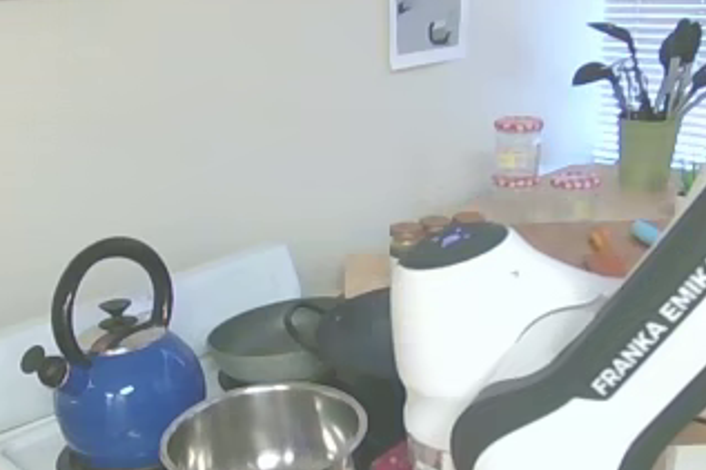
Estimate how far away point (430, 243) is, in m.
0.532
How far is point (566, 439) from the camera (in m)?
0.408
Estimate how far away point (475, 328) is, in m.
0.510
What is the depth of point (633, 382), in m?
0.386
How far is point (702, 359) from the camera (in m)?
0.371
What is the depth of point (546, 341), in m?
0.467
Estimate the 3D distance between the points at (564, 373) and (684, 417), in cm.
5.4
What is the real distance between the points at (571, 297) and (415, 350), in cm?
9.7
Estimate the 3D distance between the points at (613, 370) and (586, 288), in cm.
11.8
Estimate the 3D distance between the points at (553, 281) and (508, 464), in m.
0.126
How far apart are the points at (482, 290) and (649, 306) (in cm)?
13.8
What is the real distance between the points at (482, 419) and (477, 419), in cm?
0.3
